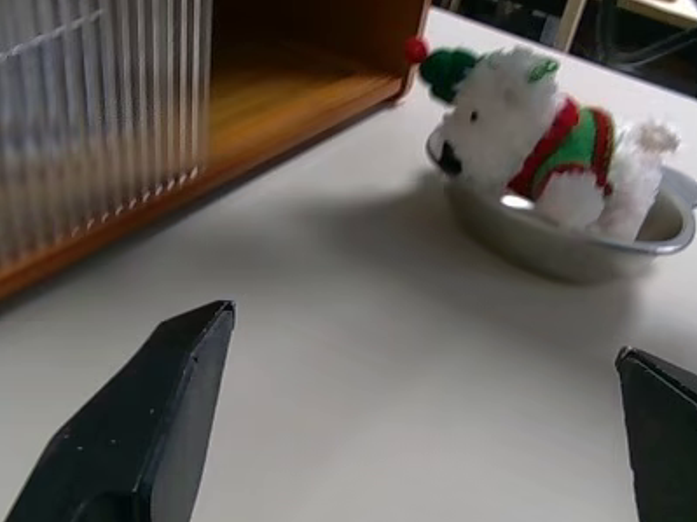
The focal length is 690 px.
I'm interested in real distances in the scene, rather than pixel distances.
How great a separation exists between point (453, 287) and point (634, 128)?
0.406ft

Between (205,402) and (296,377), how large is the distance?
165 millimetres

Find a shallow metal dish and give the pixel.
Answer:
(650, 233)

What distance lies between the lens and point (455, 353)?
28.4 centimetres

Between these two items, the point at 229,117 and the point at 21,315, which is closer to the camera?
the point at 21,315

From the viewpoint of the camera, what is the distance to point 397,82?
47.3 centimetres

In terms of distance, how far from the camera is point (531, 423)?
25.6cm

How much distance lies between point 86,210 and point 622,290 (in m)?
0.26

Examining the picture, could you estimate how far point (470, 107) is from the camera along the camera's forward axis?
1.072ft

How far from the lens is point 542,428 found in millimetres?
255

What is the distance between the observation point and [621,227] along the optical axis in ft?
1.06

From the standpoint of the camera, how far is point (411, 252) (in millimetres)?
343

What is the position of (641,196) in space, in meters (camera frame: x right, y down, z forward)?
(0.142, -0.031, 0.326)

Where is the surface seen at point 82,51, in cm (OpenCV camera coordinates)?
(-9.0, -7.2, 24.3)

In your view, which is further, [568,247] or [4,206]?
[568,247]

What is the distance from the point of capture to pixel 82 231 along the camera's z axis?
276 mm

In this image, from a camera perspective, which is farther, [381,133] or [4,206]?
[381,133]

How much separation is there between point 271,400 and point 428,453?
0.06 m
